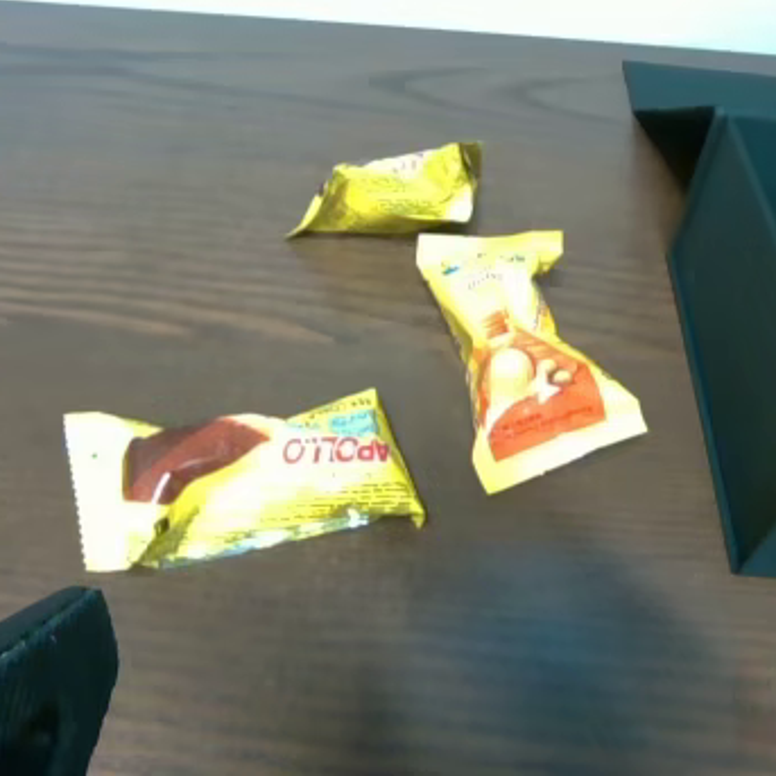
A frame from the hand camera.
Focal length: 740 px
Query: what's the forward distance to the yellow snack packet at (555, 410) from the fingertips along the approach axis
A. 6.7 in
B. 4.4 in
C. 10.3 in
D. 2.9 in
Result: A. 6.7 in
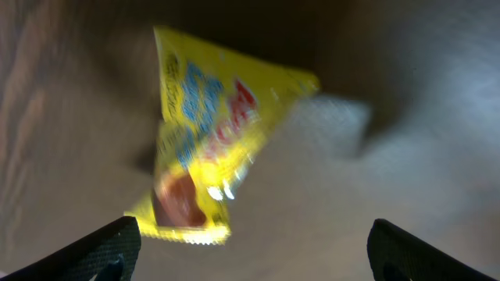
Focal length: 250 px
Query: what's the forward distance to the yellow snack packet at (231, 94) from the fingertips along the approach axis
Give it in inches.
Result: 0.3 in.
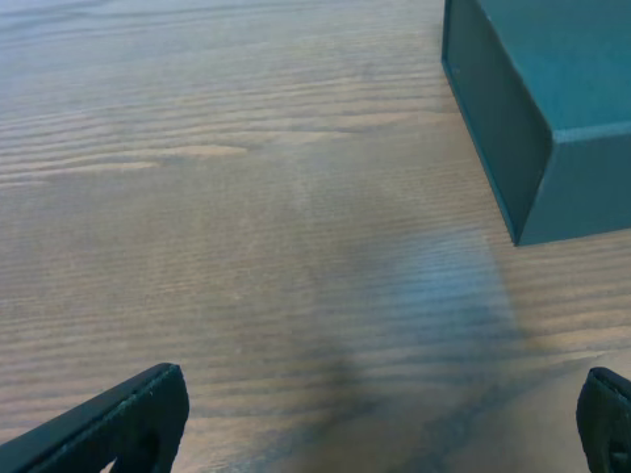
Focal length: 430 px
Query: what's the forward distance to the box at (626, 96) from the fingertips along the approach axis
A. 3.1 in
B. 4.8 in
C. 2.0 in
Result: B. 4.8 in
